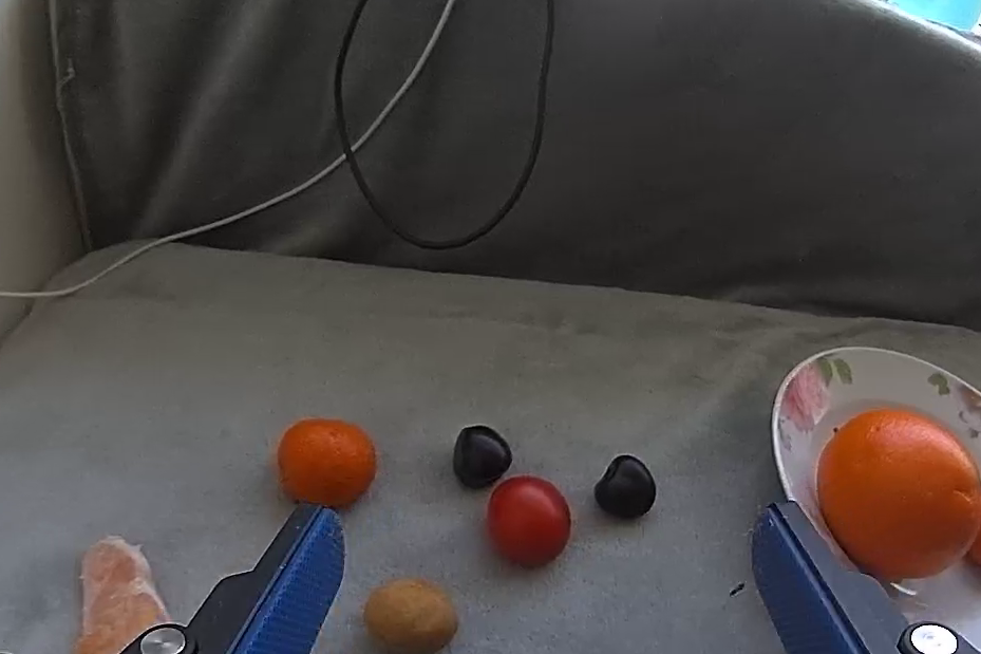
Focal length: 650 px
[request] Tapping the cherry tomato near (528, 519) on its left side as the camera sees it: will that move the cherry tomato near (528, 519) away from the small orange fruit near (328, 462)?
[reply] Yes
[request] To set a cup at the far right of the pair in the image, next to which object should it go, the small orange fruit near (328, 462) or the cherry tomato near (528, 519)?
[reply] The cherry tomato
